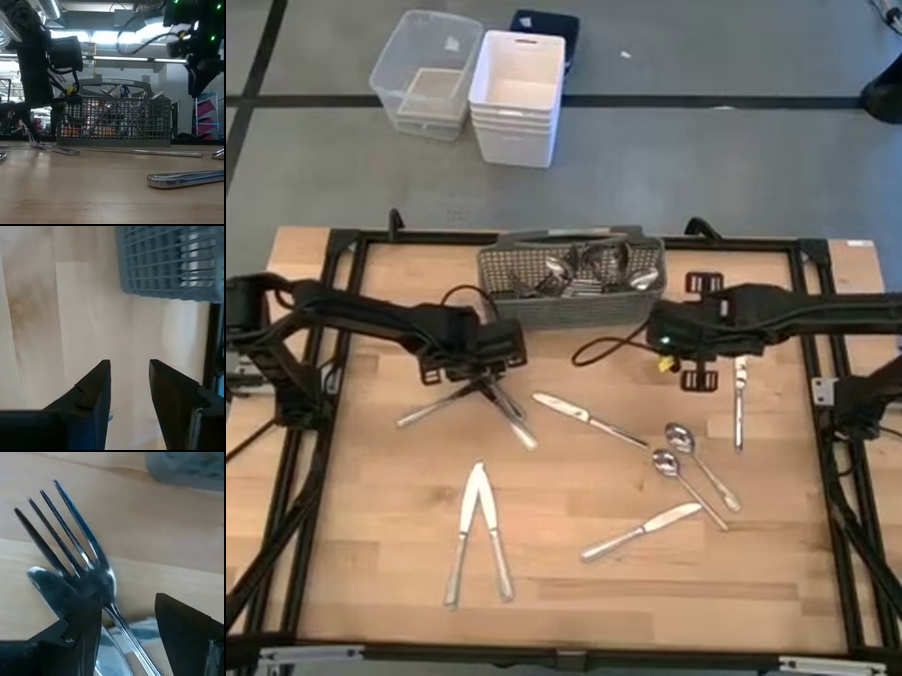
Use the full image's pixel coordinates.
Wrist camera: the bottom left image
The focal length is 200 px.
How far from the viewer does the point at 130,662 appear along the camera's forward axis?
0.127 metres

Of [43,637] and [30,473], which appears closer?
[43,637]

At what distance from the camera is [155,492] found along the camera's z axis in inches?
4.75

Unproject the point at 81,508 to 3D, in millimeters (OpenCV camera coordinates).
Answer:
(-17, -31, 113)

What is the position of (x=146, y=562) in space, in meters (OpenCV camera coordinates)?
(0.021, -0.001, 0.124)

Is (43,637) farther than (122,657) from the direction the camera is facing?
No

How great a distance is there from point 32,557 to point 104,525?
0.044 m

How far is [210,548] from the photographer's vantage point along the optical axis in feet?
0.430

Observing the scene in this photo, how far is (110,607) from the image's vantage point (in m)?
0.119

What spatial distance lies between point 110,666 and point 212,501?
0.121 meters

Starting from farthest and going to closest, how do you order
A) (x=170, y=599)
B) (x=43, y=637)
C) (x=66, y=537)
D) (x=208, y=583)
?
(x=208, y=583)
(x=66, y=537)
(x=170, y=599)
(x=43, y=637)

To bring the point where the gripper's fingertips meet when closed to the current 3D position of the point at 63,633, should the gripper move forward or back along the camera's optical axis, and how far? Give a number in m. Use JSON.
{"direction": "back", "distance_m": 0.048}

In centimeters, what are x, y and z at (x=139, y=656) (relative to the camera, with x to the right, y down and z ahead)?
(1.7, 5.8, 12.6)

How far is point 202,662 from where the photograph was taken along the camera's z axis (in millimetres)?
60

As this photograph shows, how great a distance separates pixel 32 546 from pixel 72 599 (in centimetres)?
3.7

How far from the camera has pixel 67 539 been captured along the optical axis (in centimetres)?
11.3

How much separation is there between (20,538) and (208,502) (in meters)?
0.114

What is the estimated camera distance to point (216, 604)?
136 millimetres

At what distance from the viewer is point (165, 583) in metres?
0.127

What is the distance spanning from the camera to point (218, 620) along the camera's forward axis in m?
0.138

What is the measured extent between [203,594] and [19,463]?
0.441 ft

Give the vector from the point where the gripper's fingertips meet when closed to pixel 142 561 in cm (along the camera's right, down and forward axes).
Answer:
(1.3, -2.1, 1.3)

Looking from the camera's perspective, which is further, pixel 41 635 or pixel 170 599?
pixel 170 599

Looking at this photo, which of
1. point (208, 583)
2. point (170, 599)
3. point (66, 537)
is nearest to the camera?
point (170, 599)

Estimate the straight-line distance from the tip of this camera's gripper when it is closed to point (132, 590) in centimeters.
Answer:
1.6

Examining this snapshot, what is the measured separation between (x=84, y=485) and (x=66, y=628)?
0.264ft

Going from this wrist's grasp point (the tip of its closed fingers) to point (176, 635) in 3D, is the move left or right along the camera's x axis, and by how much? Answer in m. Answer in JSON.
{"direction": "right", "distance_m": 0.018}
